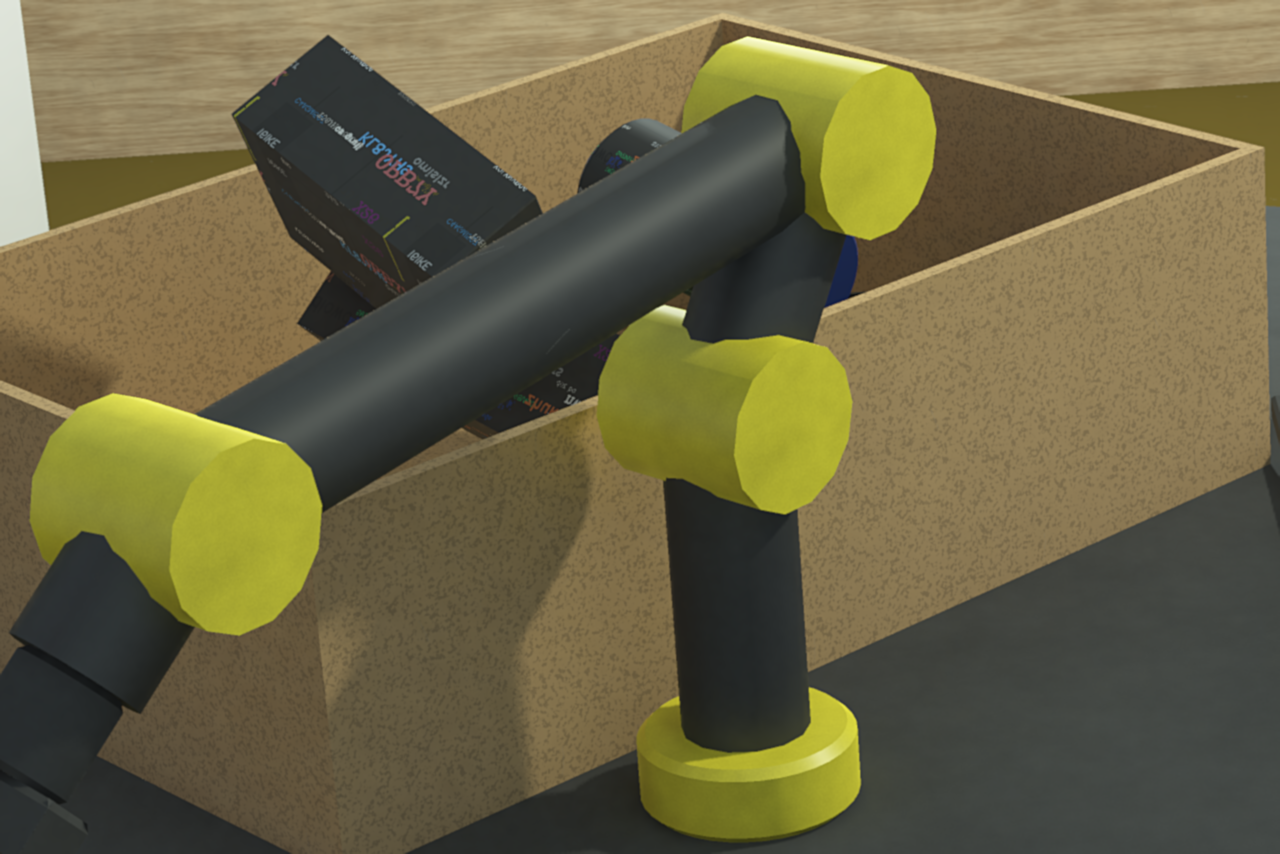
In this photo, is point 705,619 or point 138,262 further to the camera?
point 138,262

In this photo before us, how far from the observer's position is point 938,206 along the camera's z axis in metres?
2.387

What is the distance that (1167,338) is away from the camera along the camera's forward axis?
2188mm

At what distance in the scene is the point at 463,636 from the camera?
1921 mm

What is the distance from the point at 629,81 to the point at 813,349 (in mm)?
609

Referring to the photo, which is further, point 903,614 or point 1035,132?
point 1035,132

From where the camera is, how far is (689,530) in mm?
1885

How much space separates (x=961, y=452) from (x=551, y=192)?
40.1 cm

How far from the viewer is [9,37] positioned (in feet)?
14.061

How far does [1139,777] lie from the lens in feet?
6.383

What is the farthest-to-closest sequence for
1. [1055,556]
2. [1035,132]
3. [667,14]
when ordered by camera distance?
[667,14] → [1035,132] → [1055,556]

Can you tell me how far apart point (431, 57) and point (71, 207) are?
1.422 ft

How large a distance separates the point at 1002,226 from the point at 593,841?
0.557m

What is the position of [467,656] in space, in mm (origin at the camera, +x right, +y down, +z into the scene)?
(-75, 100, 1925)

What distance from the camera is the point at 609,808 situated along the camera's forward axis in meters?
1.954

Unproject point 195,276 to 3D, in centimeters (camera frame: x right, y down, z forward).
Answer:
(-22.8, -7.7, 227.5)

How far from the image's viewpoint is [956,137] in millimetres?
2360
